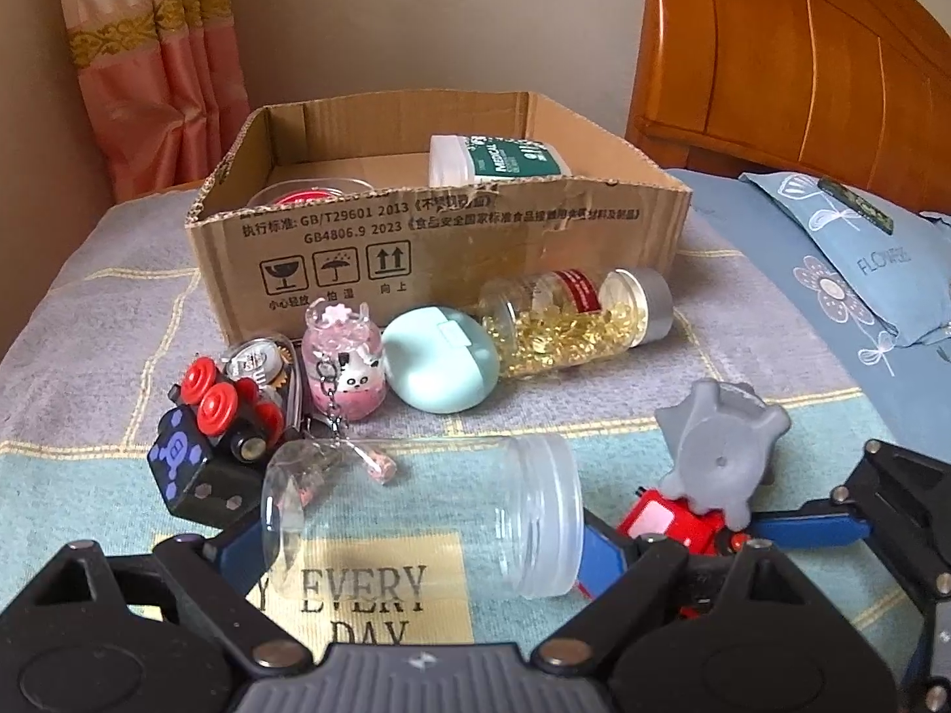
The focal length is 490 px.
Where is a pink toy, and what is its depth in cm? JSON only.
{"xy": [341, 346], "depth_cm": 18.5}
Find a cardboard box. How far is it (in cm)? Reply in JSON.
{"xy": [403, 245], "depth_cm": 21.0}
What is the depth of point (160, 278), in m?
0.28
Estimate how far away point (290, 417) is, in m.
0.19
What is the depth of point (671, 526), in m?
0.14
